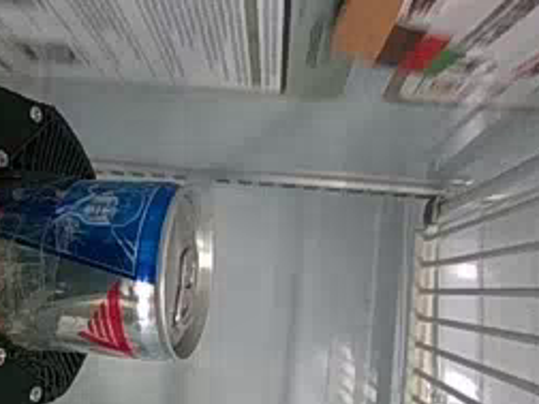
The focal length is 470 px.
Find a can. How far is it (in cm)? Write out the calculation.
Location: (60, 263)
Endpoints: (28, 348), (37, 183)
Apparent size = √((37 − 28)² + (348 − 183)²) = 165 px
Actual size ≈ 5.0 cm
Depth = focal length × actual size / apparent size = 470 × 5.0 / 165 = 14.2 cm
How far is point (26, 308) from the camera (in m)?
0.133
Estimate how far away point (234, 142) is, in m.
0.232
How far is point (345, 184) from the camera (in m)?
0.286
